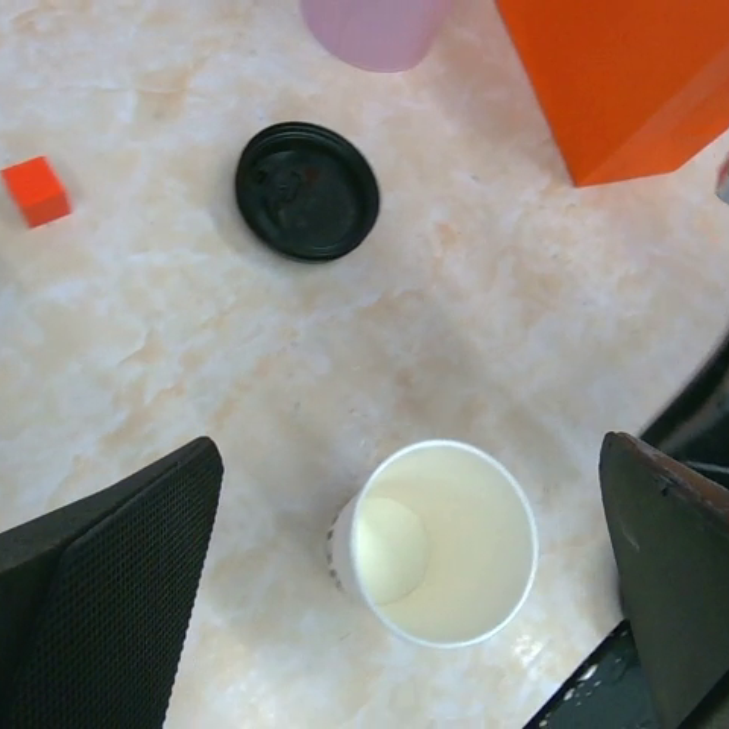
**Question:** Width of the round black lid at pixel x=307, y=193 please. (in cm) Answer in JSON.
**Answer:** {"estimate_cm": 9.1}

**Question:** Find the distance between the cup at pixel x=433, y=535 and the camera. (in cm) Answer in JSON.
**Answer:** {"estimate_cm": 39.2}

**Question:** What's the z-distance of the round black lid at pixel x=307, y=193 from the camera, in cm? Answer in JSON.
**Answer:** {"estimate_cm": 42.0}

